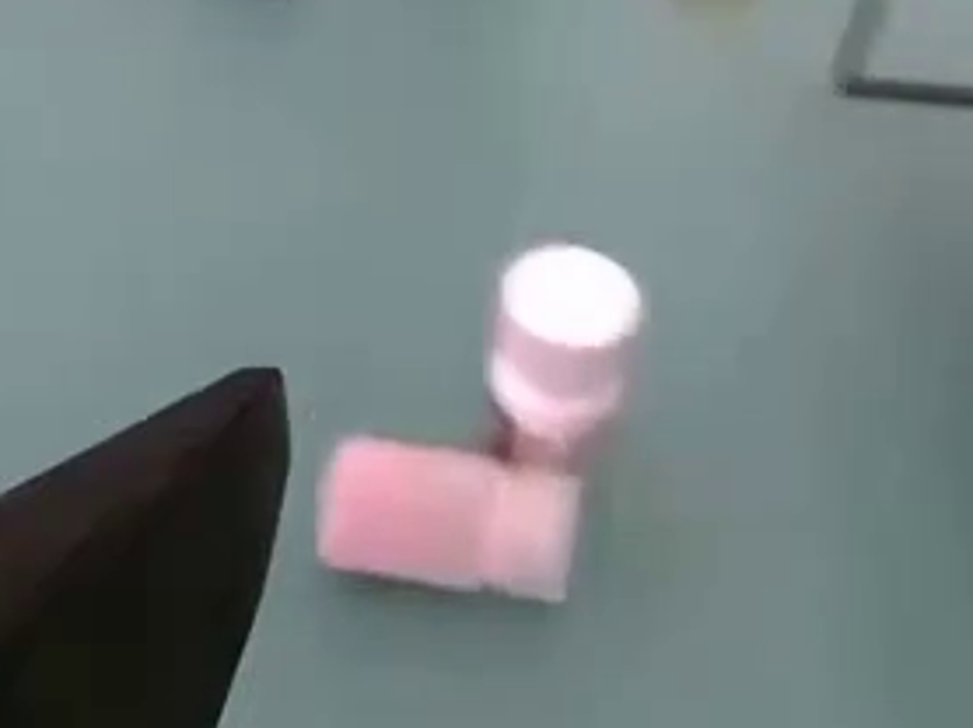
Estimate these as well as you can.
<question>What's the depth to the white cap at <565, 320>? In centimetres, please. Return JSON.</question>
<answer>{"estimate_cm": 27.6}</answer>
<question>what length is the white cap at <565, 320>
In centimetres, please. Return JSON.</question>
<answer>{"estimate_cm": 5.0}</answer>
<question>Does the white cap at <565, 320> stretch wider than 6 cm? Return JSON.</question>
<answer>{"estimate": false}</answer>
